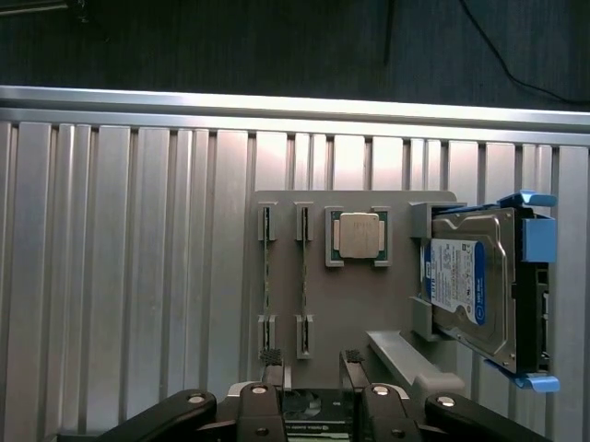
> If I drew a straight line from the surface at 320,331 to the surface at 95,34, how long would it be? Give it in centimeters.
Around 134.3 centimeters.
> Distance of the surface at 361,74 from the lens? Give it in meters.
Around 1.257 meters.
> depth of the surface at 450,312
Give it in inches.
Maybe 11.7 inches.
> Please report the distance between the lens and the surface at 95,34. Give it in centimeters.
The depth is 122.0 centimeters.
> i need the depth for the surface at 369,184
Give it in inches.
Maybe 14.7 inches.
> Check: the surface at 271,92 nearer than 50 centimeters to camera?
no
